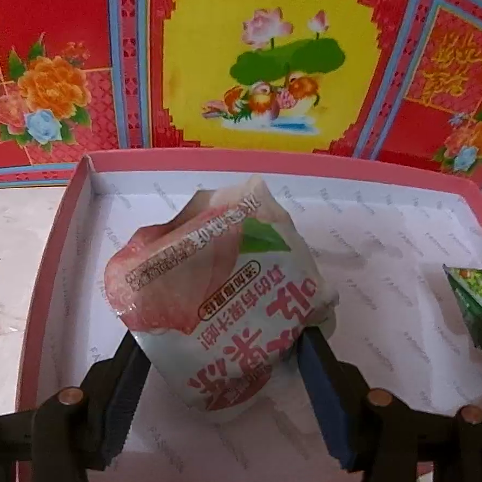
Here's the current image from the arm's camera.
Q: Which way, rightward or leftward in the camera's view, must the green packet at (480, 291) be slid to knock into the pink spouted pouch?
A: leftward
Q: If a scanner read the photo column by column starting from the left, which would it reach first: the green packet at (480, 291) or the pink spouted pouch?
A: the pink spouted pouch
Q: To tow the pink-rimmed shallow box at (381, 230) toward the nearer side edge of the picture, do you pull it right?
A: yes
Q: Which side border of the image, left or right, has more space between it and the pink-rimmed shallow box at (381, 230)?
A: left
